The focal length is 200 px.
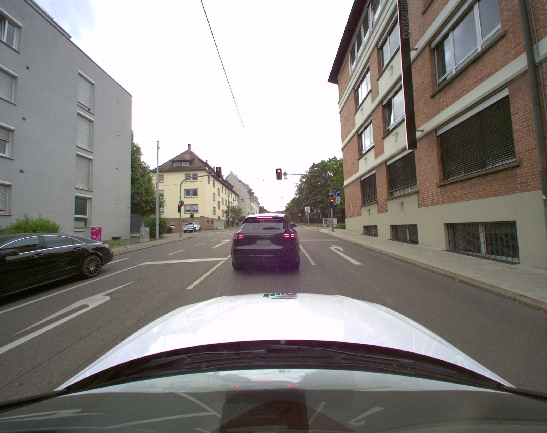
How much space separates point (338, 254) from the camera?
27.4 ft

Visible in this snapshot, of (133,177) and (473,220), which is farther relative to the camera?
(133,177)

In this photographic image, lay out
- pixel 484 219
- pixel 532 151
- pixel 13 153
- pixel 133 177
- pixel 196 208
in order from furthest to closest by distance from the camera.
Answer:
pixel 196 208 > pixel 133 177 > pixel 13 153 > pixel 484 219 > pixel 532 151

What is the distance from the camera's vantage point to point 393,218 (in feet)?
37.6

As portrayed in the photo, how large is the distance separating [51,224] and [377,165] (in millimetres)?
17504

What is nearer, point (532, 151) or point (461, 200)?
point (532, 151)

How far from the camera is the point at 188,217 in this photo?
1475 inches

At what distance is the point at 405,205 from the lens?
10370 mm

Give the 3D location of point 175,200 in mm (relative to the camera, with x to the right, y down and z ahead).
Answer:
(-18719, -2601, 37707)

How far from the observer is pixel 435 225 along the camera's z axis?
8.43 meters

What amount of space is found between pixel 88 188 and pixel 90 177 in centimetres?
82

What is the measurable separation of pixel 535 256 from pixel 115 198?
2256 centimetres

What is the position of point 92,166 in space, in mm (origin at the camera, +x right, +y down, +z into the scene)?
(-13055, -3436, 14495)

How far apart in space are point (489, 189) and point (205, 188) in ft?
124

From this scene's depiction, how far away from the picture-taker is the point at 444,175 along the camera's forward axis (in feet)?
26.5

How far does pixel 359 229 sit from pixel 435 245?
8024 millimetres

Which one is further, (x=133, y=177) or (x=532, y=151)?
(x=133, y=177)

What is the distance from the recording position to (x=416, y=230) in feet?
32.1

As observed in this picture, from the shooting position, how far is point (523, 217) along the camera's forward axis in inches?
213

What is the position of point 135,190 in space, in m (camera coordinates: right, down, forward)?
(-12.99, -2.22, 18.69)

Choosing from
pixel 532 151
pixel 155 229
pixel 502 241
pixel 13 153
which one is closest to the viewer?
pixel 532 151

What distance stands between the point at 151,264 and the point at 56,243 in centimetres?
254

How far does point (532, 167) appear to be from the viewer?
519 centimetres
